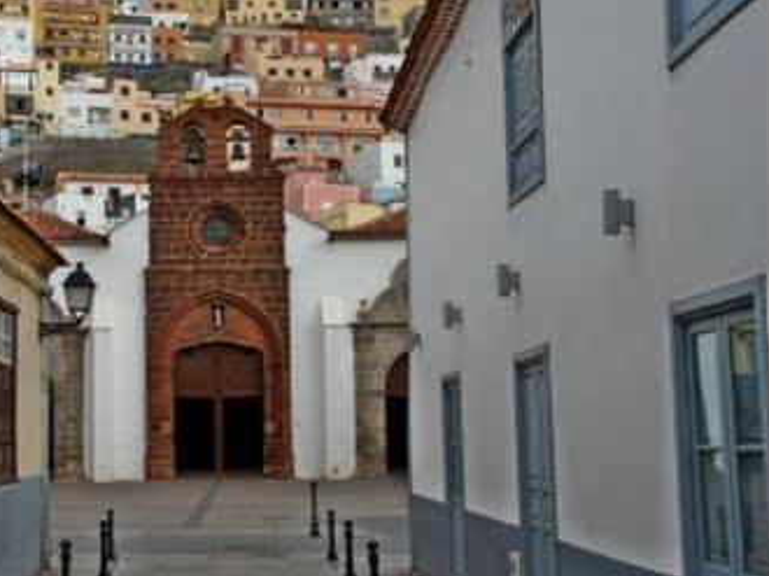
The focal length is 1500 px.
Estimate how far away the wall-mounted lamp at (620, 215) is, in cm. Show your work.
Endpoints: (616, 188), (616, 235)
Real span ≈ 25.4 cm
Span in pixels = 235 - 188 = 47 px
Distance from the camera = focal length * real span / span in pixels = 1500 * 25.4 / 47 = 810.6 cm
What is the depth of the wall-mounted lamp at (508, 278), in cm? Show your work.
Endpoints: (505, 263), (505, 297)
Real span ≈ 25.7 cm
Span in pixels = 297 - 263 = 34 px
Distance from the camera = focal length * real span / span in pixels = 1500 * 25.7 / 34 = 1133.8 cm
